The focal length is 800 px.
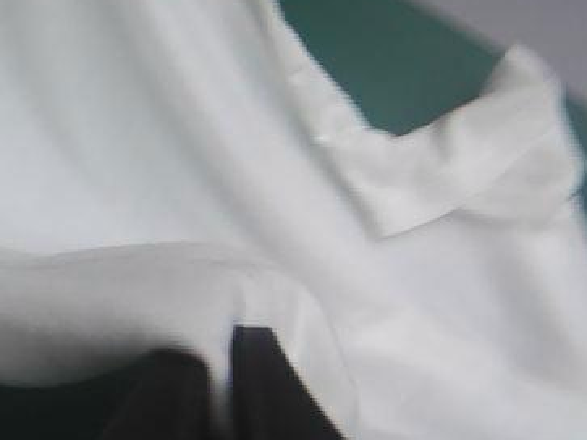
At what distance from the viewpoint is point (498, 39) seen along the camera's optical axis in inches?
24.15

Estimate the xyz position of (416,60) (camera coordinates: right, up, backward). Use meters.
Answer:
(0.087, 0.113, -0.576)

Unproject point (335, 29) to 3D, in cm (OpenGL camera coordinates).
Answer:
(3.0, 13.5, -56.6)

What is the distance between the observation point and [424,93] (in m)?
0.565

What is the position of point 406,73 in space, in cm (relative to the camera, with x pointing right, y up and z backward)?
(7.9, 10.3, -56.7)

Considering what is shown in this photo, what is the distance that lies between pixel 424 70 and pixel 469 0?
90 mm

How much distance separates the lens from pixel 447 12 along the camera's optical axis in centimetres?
61.0

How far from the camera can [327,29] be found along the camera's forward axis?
1.849ft

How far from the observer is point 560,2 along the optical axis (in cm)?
65.5

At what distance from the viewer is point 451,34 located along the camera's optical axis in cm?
59.9

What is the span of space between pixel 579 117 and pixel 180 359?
55.1cm

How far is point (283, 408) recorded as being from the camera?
0.094 m

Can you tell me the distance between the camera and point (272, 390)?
0.098 m

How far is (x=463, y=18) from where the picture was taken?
0.612m
